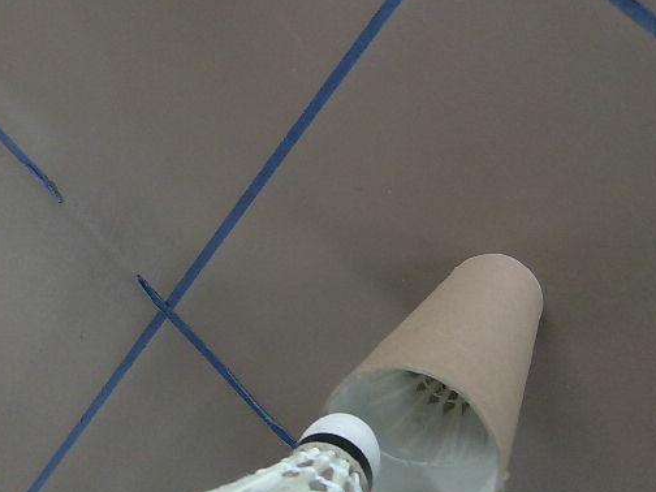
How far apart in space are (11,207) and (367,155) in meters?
0.37

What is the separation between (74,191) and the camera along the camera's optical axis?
1.810 feet

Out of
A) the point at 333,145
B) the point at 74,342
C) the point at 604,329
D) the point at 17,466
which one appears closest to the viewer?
the point at 604,329

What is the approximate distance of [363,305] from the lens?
0.46 metres

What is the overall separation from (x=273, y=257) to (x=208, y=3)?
0.661 feet

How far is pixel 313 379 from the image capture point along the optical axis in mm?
488

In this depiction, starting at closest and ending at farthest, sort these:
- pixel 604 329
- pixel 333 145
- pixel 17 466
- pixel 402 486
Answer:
pixel 402 486 < pixel 604 329 < pixel 333 145 < pixel 17 466

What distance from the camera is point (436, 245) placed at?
1.416 feet

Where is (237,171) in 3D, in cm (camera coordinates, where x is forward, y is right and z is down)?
(48.4, -7.2, -5.9)

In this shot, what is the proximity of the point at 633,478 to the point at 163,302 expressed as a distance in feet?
1.25

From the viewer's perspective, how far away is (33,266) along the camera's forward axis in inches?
23.11

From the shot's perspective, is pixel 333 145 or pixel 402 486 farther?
pixel 333 145

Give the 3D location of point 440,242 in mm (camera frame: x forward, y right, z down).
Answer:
(430, 79, -2)

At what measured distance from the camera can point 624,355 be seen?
395 mm

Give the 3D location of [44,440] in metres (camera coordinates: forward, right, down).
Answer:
(0.620, -0.290, 0.199)

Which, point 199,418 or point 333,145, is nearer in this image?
point 333,145

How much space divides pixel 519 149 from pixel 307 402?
0.25 metres

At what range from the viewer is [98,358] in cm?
57.3

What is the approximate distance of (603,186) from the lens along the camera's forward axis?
0.39 m

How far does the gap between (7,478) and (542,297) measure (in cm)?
58.9

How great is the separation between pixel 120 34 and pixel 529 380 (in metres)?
0.42

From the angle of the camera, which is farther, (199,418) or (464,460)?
(199,418)

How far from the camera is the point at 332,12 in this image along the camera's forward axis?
0.43 metres
